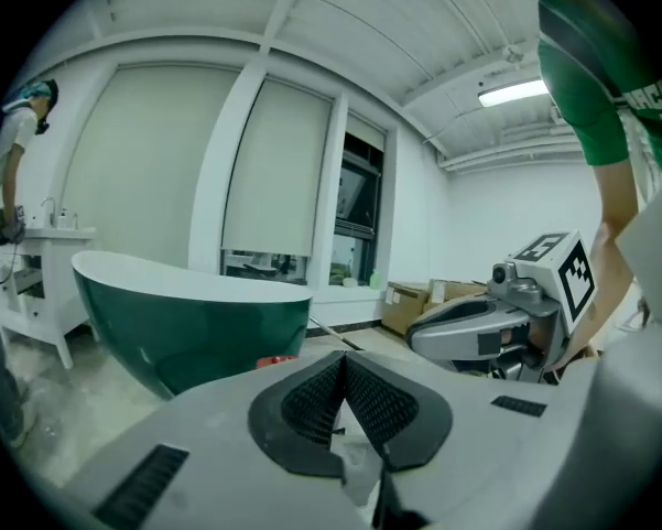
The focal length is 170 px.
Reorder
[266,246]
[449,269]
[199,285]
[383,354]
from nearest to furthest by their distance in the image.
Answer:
[199,285] → [383,354] → [266,246] → [449,269]

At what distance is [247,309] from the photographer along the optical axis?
1.975ft

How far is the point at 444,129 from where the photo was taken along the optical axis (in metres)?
1.67

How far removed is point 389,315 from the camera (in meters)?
1.60

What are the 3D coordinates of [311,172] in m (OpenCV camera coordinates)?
(-0.191, -0.865, 1.454)

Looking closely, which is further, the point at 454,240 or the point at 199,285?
the point at 454,240

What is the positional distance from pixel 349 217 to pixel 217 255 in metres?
1.35

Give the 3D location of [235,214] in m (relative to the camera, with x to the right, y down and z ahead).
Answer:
(-0.756, -0.401, 1.205)

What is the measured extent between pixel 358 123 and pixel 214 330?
2.35 m

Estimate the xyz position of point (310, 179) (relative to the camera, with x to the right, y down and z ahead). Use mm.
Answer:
(-199, -797, 1457)

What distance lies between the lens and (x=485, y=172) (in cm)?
182.3

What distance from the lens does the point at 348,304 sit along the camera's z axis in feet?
5.09

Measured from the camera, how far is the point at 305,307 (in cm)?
83.0

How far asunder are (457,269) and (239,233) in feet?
9.56

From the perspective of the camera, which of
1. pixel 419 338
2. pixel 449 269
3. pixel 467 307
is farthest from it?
pixel 449 269

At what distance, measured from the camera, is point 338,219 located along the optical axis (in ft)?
5.76

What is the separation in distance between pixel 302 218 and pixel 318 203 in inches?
8.29

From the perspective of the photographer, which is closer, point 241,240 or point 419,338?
point 419,338

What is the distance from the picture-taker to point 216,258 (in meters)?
1.05

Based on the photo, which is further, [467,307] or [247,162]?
[247,162]

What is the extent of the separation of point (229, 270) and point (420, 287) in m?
1.78

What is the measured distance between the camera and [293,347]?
0.82 metres

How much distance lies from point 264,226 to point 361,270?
4.057ft
